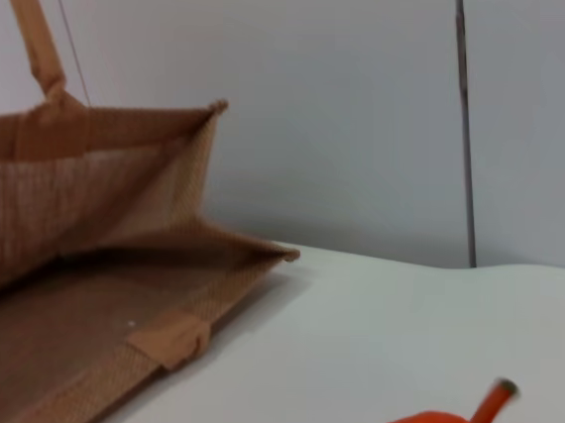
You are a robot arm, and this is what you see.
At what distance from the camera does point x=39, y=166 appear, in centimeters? 38.2 centimeters
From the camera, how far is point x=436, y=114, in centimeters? 41.3 centimeters
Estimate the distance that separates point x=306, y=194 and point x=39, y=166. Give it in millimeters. 219 millimeters
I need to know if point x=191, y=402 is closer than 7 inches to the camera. No
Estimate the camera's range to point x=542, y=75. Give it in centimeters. 36.4 centimeters
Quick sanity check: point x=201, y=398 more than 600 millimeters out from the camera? No
